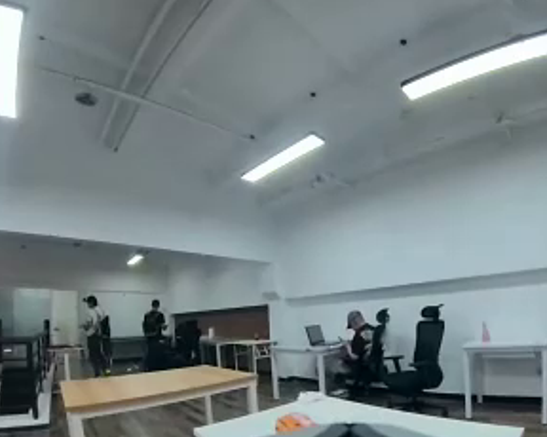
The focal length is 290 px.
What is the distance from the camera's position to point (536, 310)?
5.798ft

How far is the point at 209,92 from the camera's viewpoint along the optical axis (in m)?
2.81

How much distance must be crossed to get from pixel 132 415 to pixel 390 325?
3196 mm

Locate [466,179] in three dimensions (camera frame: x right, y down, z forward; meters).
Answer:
(1.923, -0.491, 2.555)

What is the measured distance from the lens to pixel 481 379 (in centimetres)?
199.4

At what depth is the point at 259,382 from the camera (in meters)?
3.98

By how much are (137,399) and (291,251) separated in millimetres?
3385

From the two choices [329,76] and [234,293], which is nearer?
[329,76]

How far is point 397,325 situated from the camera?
9.426 ft

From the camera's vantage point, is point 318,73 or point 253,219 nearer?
point 318,73

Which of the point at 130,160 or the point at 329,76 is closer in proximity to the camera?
the point at 329,76

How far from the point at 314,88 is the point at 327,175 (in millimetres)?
1101

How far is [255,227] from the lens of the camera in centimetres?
448.8

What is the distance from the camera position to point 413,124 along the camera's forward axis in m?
2.79

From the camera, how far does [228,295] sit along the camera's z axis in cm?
543.3

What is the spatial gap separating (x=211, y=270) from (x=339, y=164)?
363.5 centimetres

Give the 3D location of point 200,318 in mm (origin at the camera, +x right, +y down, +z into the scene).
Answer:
(-1686, 2140, 6197)

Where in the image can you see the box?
(295, 422)
